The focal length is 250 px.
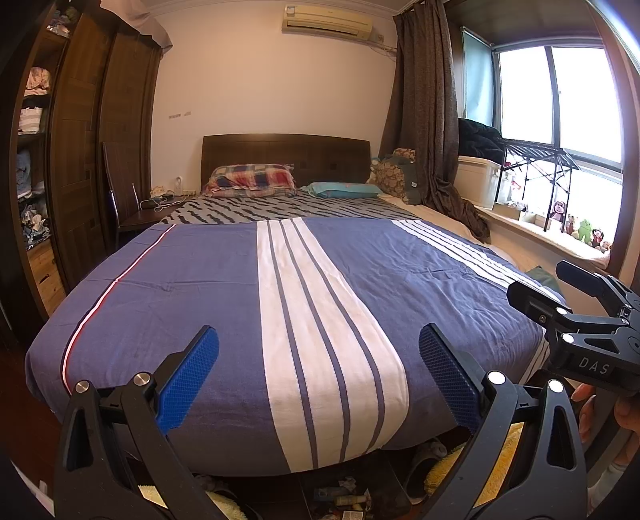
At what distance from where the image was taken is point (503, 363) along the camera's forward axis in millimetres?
355

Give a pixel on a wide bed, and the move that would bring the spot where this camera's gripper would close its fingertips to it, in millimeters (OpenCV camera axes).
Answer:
[199,288], offset (-269, 33, 365)

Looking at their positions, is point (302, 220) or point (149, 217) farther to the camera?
point (149, 217)

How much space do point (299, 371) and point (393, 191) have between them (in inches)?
71.24

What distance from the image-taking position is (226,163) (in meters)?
1.826

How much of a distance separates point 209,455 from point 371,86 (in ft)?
8.449

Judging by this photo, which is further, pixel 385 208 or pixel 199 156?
pixel 199 156

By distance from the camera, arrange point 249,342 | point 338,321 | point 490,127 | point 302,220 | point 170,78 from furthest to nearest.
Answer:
point 170,78
point 490,127
point 302,220
point 338,321
point 249,342

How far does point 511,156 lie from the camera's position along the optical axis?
1187 mm

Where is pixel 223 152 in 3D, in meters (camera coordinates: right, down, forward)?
(-0.812, -0.874, 1.794)

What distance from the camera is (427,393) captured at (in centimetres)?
31.6

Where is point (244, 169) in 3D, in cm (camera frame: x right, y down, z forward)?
(-55.6, -63.9, 164.1)

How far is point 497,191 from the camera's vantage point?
124.6 centimetres

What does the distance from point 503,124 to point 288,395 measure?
7.996ft

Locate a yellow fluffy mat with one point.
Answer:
(440, 468)

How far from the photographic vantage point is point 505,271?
0.684 m

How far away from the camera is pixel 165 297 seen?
1.471 ft

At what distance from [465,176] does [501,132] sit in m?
0.830

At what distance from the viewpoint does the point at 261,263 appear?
0.645 meters
